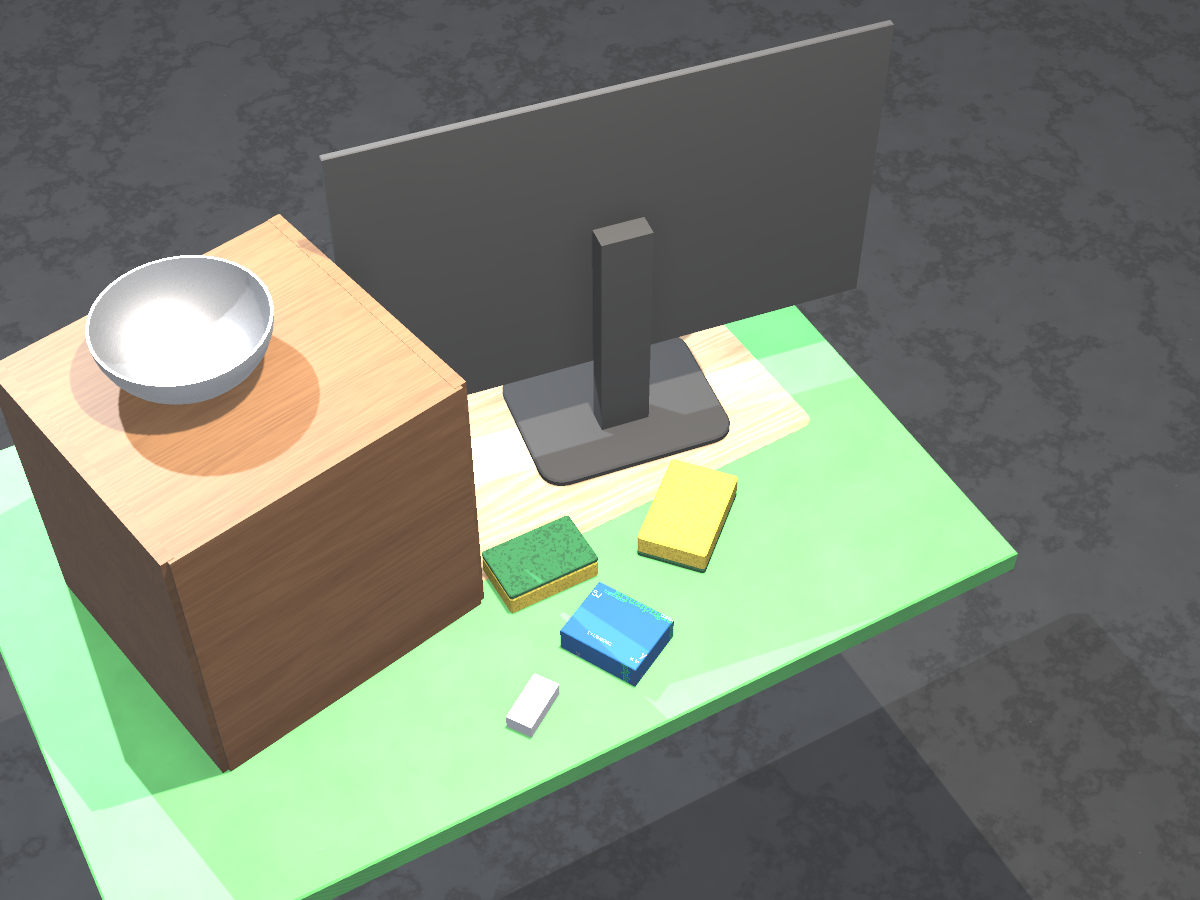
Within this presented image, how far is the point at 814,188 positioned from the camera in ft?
6.113

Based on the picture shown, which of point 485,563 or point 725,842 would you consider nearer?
point 485,563

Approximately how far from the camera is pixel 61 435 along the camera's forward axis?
1.558 meters

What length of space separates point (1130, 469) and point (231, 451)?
2.013m

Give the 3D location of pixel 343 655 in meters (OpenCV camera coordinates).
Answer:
(-0.243, 0.195, 1.720)

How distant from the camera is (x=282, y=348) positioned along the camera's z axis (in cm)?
162.7

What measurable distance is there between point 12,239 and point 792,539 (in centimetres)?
217.9

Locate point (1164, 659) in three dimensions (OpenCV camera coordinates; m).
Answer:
(0.895, 0.332, 2.879)

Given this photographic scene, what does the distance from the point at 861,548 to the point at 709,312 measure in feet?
0.982

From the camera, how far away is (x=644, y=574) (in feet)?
6.105

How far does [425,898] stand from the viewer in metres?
2.608

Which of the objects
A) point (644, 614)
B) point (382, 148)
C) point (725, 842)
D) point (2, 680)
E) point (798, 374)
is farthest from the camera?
point (2, 680)

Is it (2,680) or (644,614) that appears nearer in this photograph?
(644,614)

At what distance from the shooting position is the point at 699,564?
185.0cm

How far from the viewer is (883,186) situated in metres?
3.629

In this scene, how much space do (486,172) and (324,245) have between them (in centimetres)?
188.5

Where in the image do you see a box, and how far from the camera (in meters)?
(617,633), 1.776 meters

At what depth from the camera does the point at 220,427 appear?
1.565 meters

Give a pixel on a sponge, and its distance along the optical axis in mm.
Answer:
(540,563), 1832 mm
